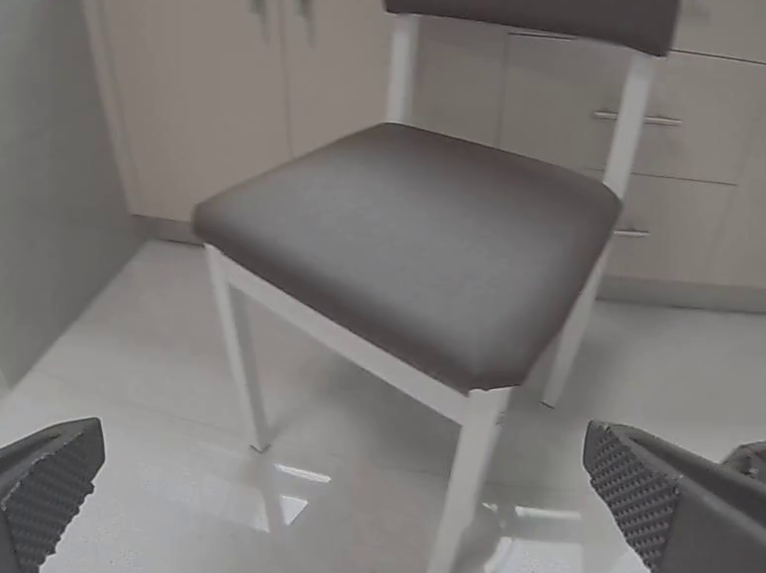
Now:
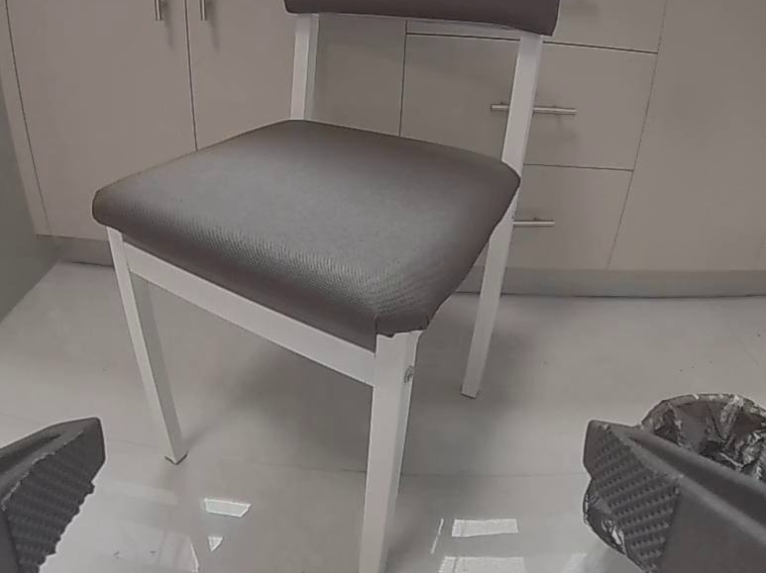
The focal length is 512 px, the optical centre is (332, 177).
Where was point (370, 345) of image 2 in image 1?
[464, 392]
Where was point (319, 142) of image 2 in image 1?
[418, 156]
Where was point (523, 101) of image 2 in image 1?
[632, 122]
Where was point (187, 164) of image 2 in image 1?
[286, 179]
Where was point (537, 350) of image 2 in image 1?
[621, 363]
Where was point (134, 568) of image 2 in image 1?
[214, 552]
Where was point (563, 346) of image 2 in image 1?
[647, 359]
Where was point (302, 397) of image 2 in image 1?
[384, 393]
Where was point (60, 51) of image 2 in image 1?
[155, 42]
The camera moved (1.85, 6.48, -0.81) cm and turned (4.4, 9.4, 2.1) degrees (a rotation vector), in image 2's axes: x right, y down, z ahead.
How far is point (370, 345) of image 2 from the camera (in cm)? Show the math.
Same point in image 1: (464, 392)
Lens distortion: too large to triangulate
Estimated depth ≈ 38.3 cm
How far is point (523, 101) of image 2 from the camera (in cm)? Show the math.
Same point in image 1: (632, 122)
Lens distortion: too large to triangulate
Estimated depth ≈ 61.4 cm
